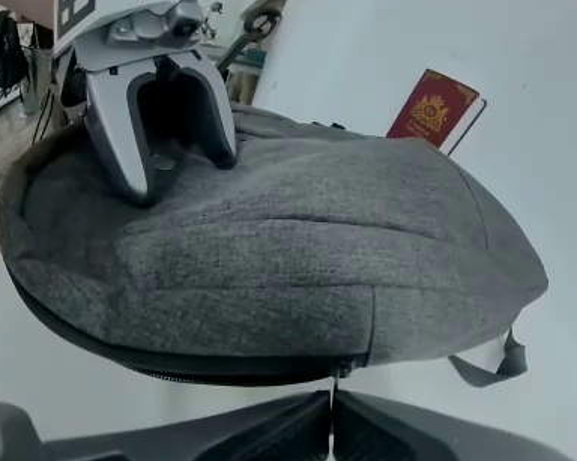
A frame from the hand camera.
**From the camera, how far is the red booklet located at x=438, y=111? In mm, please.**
377

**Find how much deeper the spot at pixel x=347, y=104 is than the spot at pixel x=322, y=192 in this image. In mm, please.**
618

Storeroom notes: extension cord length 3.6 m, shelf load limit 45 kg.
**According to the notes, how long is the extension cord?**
The extension cord is 3.6 m long.

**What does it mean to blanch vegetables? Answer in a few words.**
Boil briefly, then cool in ice water

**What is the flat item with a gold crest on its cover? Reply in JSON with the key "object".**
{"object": "passport"}

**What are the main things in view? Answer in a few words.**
Backpack, passport, robot grippers, white table

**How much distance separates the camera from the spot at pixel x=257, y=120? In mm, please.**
304

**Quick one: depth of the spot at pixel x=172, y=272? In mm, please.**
101

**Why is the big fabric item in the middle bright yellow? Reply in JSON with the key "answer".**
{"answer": "It isn't bright yellow; it is grey."}

